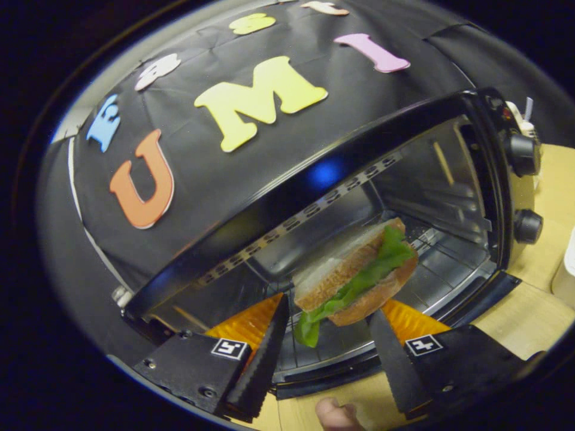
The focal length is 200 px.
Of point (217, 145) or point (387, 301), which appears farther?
point (217, 145)

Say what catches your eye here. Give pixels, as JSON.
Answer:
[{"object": "open oven", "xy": [351, 197]}]

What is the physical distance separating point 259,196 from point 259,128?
19.58 inches

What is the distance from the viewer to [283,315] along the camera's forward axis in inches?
4.75

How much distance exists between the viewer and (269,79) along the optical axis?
448 mm

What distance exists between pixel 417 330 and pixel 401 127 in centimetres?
11.1

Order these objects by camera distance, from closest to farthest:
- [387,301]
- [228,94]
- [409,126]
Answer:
1. [409,126]
2. [387,301]
3. [228,94]

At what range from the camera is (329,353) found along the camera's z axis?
12.0cm

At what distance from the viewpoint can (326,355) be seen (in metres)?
0.119

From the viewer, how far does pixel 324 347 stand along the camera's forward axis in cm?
12.8

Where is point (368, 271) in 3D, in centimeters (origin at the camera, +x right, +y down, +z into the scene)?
(4.8, 3.9, 10.5)

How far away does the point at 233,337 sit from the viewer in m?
0.081

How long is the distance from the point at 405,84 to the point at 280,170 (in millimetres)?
552

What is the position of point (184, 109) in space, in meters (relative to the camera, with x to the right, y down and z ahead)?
(-0.360, -0.390, 0.473)

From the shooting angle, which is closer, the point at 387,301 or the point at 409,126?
the point at 409,126

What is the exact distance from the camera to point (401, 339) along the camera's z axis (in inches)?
2.44

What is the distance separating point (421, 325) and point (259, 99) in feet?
2.053

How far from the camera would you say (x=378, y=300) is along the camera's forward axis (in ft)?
0.330
